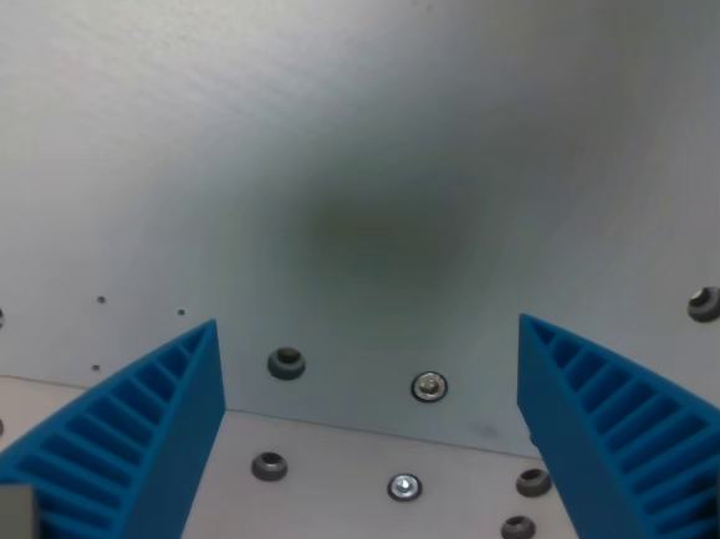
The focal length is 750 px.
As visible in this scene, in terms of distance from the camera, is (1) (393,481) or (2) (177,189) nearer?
(2) (177,189)

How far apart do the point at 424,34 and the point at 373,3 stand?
0.076 feet

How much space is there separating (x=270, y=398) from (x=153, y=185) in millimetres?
115

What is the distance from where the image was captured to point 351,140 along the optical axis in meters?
0.317

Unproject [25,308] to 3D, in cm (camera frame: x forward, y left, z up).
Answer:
(34.9, 15.4, -1.8)

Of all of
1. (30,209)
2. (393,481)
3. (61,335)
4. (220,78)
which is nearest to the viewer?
(220,78)

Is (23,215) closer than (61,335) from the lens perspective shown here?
Yes

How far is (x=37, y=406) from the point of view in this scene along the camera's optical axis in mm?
369

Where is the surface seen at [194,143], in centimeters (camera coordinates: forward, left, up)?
(31.8, 6.9, 5.3)

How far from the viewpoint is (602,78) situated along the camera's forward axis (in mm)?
307

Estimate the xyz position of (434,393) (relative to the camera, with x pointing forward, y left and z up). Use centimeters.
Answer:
(36.2, -3.6, -6.0)

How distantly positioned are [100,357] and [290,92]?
0.156 metres

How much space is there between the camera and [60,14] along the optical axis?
29.9 cm

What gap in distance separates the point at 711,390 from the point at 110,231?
292 millimetres

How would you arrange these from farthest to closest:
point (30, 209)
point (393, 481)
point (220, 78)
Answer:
1. point (393, 481)
2. point (30, 209)
3. point (220, 78)

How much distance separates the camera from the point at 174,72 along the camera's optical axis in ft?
1.008

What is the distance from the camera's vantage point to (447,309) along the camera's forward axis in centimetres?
34.6

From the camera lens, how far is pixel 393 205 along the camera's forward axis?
32.7 cm

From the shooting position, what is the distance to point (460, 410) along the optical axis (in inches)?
14.40

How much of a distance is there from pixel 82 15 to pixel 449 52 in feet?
0.475

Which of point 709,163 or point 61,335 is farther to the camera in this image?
point 61,335

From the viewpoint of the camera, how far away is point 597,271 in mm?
339
